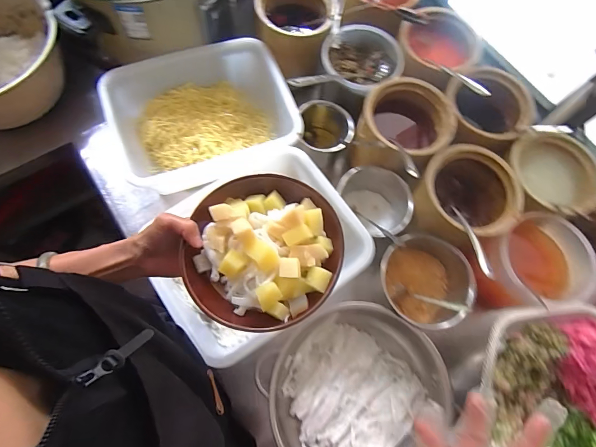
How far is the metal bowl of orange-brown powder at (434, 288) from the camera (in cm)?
61.7
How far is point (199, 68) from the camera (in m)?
0.636
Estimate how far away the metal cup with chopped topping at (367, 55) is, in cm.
69.1
